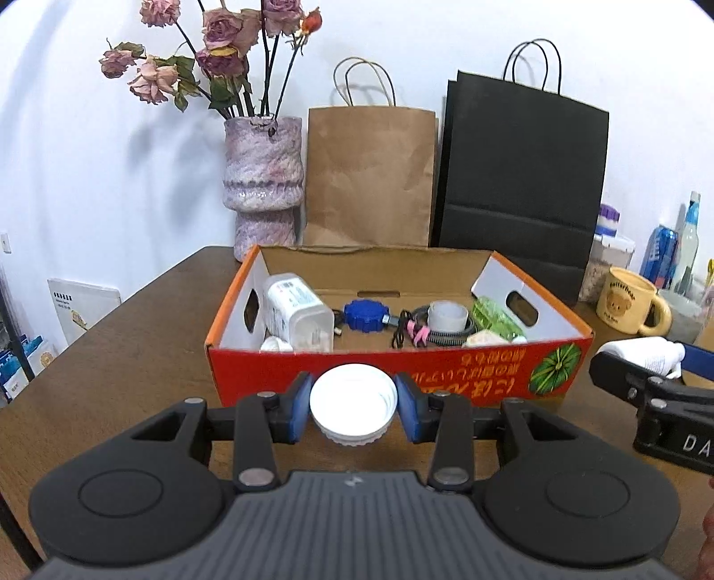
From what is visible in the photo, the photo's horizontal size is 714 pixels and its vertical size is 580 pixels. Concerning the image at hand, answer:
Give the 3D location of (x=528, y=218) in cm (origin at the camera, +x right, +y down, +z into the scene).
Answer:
(25.5, -11.7, 43.6)

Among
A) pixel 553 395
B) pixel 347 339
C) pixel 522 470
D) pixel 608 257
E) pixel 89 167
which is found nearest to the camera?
pixel 522 470

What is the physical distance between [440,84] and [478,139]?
15.4 centimetres

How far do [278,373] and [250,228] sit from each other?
346 mm

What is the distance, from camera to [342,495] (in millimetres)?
54

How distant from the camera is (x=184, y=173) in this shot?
23.31 inches

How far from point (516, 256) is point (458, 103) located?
0.24 meters

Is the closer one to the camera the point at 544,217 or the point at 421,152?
the point at 544,217

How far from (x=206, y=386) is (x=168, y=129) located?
578 mm

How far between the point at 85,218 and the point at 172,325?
2.142 feet

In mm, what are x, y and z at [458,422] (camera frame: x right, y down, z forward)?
(28, 34, 84)

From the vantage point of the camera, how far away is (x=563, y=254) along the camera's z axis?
1.455 feet

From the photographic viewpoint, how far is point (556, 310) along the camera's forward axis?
1.010 feet

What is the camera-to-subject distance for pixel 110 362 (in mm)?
280

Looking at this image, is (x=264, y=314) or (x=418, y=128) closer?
(x=264, y=314)

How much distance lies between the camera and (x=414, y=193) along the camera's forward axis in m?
0.49

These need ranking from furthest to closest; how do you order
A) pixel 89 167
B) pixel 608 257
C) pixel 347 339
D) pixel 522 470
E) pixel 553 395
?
pixel 89 167 → pixel 608 257 → pixel 347 339 → pixel 553 395 → pixel 522 470

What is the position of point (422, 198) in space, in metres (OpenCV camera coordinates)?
(0.103, -0.152, 0.490)

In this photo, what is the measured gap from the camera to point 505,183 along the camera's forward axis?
1.384 feet

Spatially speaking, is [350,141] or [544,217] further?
[350,141]

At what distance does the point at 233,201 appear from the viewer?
47.2 cm

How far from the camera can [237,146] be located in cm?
43.4

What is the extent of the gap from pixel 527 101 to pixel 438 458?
49.1 centimetres
